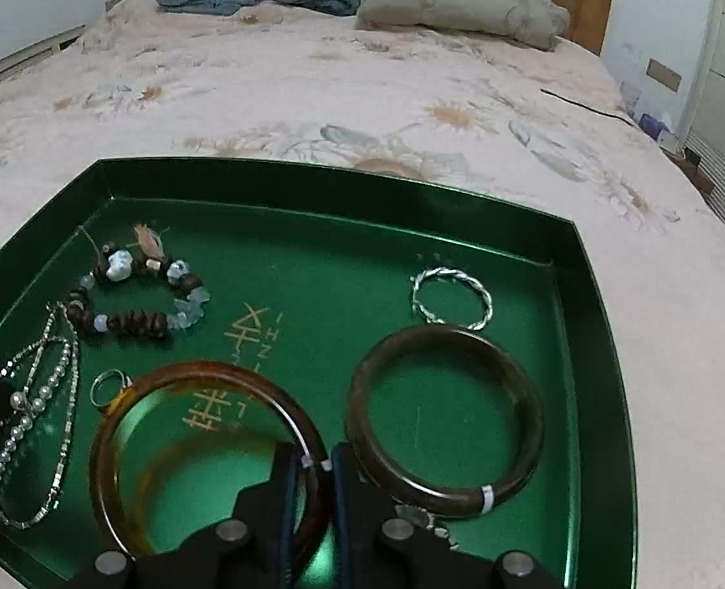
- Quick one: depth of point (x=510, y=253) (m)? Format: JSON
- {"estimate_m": 0.214}
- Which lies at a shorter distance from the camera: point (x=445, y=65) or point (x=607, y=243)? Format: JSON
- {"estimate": "point (x=607, y=243)"}
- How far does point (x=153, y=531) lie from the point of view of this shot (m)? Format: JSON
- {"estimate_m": 0.097}
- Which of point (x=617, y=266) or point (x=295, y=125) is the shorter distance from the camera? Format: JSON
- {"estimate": "point (x=617, y=266)"}
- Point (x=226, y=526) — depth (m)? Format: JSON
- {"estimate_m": 0.068}
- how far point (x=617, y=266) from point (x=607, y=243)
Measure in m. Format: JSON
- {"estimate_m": 0.027}
